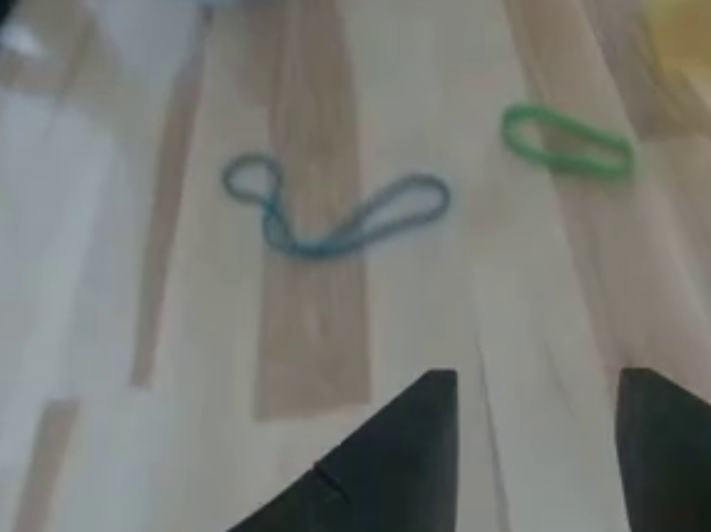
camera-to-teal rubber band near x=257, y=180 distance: 39.7 centimetres
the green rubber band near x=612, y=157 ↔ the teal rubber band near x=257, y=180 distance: 17.2 centimetres
